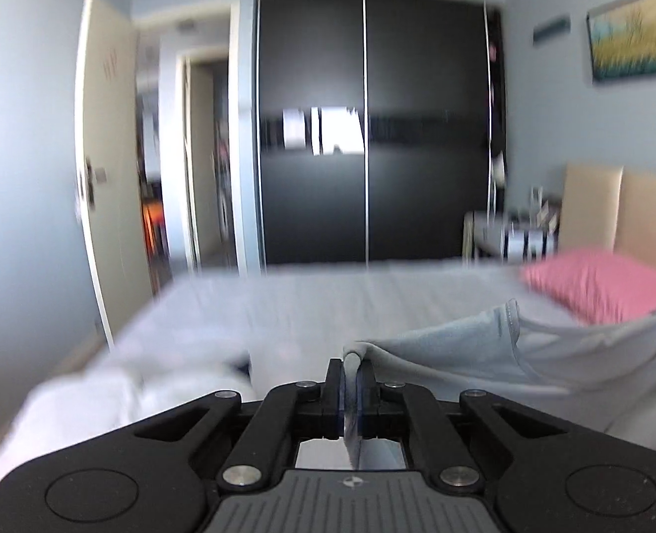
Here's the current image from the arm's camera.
(1) Estimate the camera's range to pixel (628, 51). Tell me briefly.
Solution: From the viewpoint of this photo, pixel (628, 51) is 3.3 feet away.
(2) Distance of pixel (391, 120) from camera < 17 feet?
Solution: yes
(3) What distance separates pixel (194, 55) from the camera? Tell me briefly.
Solution: The z-distance from the camera to pixel (194, 55) is 10.5 feet.
(4) Could you tell me how far apart pixel (628, 51) and pixel (68, 312) really are? Tell me briefly.
Solution: distance from pixel (628, 51) to pixel (68, 312) is roughly 10.0 feet
(5) What's the range from the camera to pixel (211, 248)? Tell me briefly.
Solution: The range from the camera to pixel (211, 248) is 14.0 feet.
(6) Which is closer to where the photo was taken from, pixel (371, 73) or pixel (68, 312)? Tell me briefly.
Solution: Measured from the camera, the closer of pixel (371, 73) and pixel (68, 312) is pixel (68, 312).
(7) How far are pixel (194, 55) and pixel (391, 120) from each other? Tell me briefly.
Solution: The distance separating pixel (194, 55) and pixel (391, 120) is roughly 7.6 feet.
